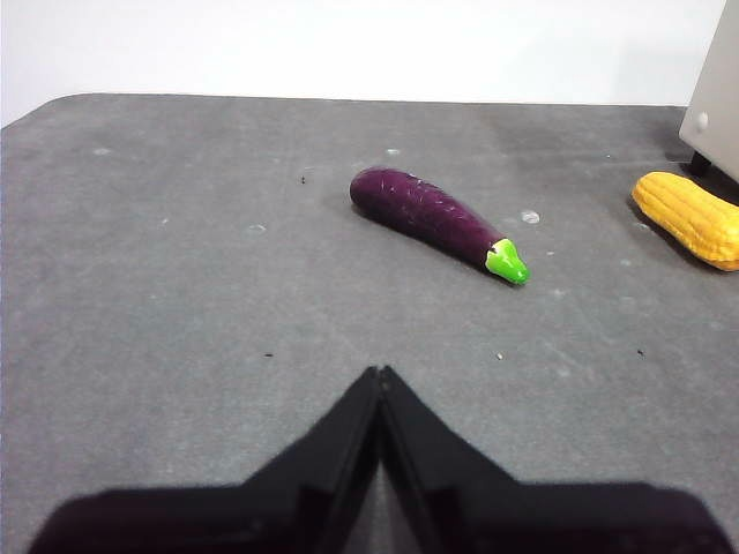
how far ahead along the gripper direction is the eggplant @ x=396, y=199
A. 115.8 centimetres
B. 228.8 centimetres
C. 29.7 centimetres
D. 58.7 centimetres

C

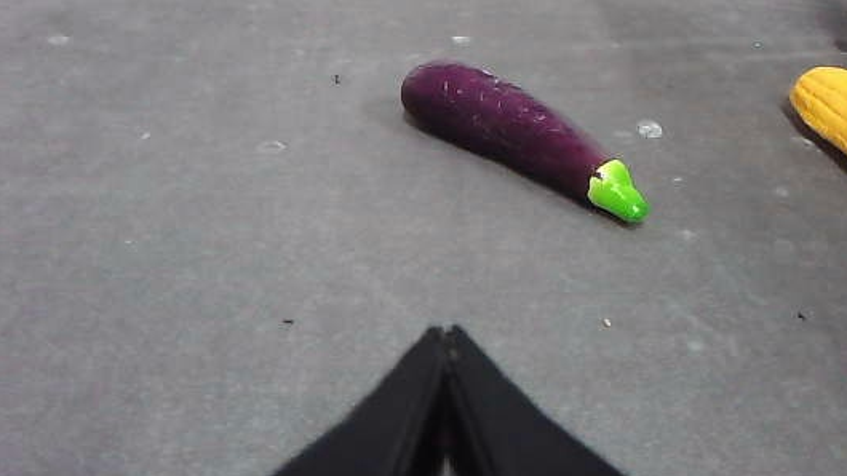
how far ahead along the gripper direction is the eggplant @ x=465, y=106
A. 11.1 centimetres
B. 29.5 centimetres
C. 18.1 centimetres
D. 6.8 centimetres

B

